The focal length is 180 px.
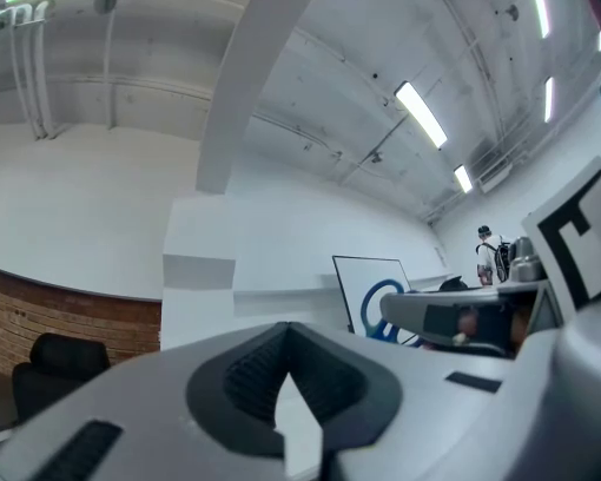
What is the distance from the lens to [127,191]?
3.198ft

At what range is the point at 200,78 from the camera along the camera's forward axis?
1.23m

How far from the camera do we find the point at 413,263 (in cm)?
274.8

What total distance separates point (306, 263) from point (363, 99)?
6.849ft

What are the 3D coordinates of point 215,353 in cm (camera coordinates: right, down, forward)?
(-3.8, 5.2, 6.8)

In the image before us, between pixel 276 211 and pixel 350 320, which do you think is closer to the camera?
pixel 350 320

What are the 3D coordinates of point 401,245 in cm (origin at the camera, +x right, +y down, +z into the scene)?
(171.2, 9.7, 282.3)

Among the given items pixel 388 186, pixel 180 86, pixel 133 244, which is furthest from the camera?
pixel 388 186

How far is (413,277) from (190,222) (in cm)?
293.3

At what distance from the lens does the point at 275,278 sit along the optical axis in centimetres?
127.7

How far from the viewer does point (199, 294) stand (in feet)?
3.02

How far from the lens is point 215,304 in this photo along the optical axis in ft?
3.08

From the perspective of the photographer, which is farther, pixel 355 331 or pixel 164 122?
pixel 164 122

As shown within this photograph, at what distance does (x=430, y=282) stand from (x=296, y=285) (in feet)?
10.54

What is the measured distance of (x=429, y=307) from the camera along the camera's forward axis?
0.324 ft

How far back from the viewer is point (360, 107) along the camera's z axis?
1888 millimetres

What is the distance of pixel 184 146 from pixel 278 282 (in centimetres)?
165.4

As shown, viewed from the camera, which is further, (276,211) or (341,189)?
(341,189)

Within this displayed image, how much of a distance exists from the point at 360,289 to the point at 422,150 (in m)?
2.91

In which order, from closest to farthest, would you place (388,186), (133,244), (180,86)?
(133,244), (180,86), (388,186)

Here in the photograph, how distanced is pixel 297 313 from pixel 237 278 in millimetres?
580

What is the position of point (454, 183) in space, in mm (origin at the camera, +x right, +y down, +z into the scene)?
(3922, -1412, 3632)

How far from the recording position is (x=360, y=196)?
2.91 m
